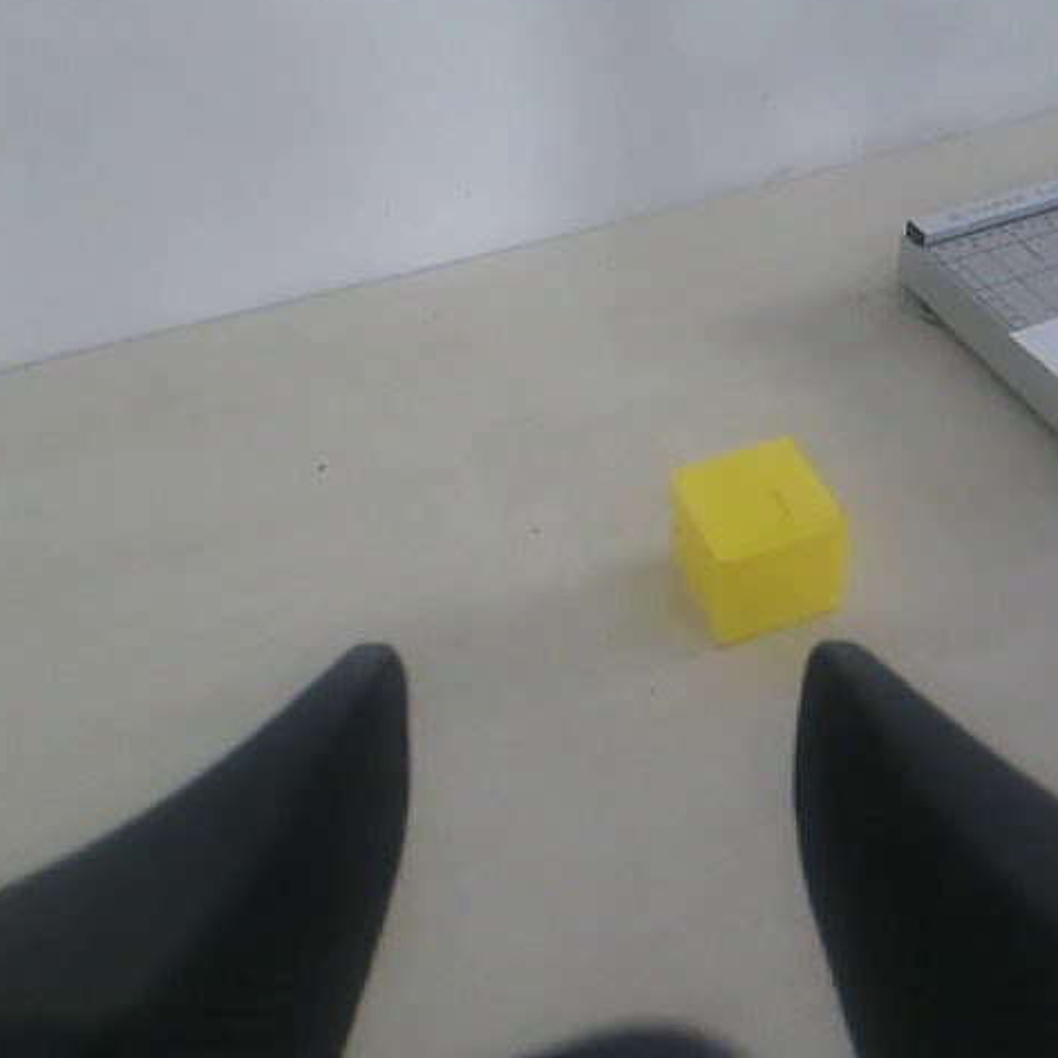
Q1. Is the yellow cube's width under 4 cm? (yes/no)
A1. No

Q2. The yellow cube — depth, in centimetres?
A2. 46.8

